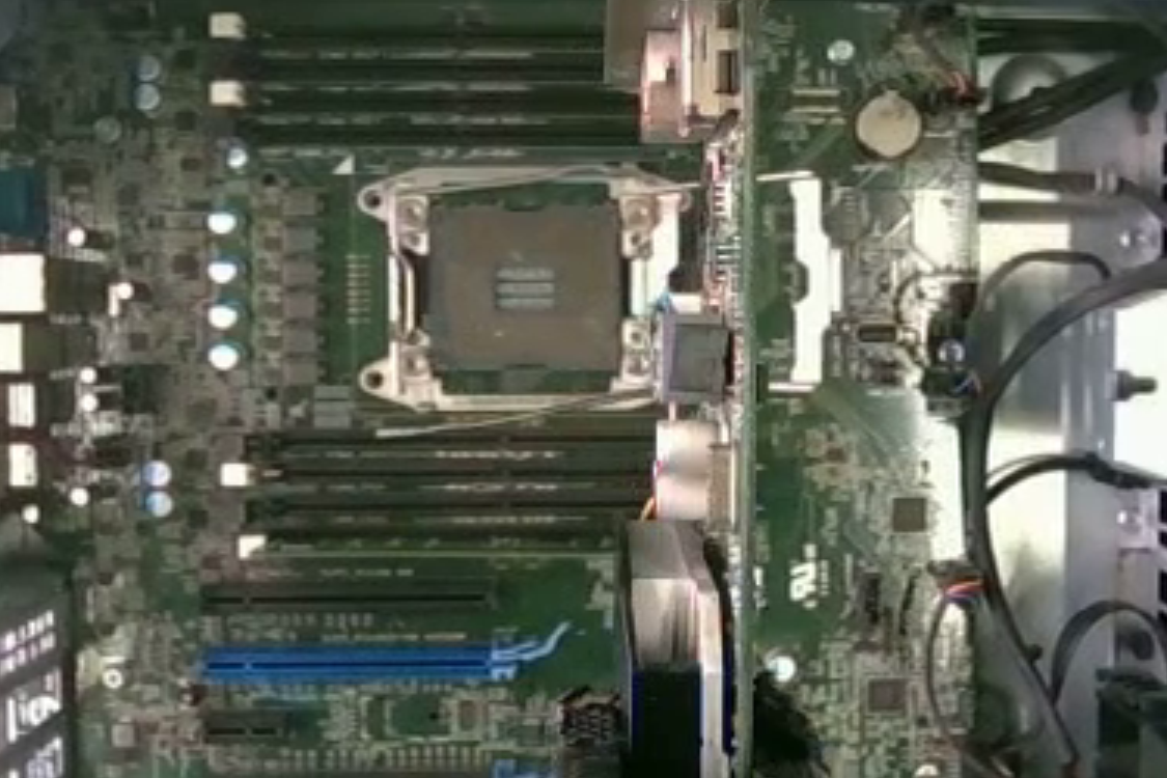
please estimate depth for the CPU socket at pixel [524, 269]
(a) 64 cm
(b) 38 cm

(b) 38 cm

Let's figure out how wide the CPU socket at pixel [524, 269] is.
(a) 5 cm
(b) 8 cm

(b) 8 cm

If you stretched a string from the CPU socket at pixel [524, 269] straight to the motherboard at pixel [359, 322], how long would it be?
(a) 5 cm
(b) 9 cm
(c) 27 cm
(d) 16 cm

(a) 5 cm

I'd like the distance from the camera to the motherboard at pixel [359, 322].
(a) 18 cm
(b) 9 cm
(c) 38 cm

(c) 38 cm

